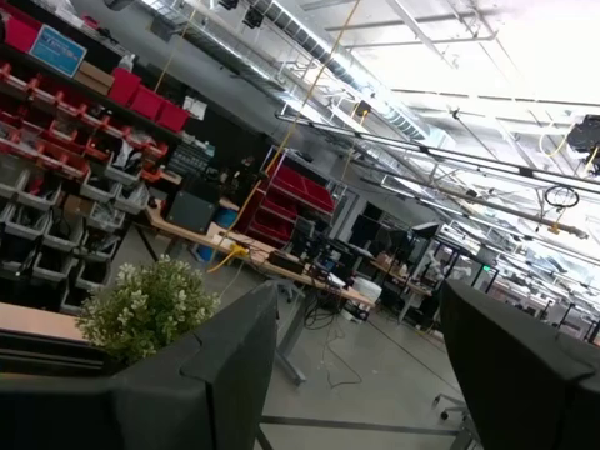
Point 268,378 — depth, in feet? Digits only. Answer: 0.3
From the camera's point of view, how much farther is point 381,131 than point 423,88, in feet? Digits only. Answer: 2.3
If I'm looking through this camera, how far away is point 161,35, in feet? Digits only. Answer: 14.4
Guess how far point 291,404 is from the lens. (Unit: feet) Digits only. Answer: 8.1
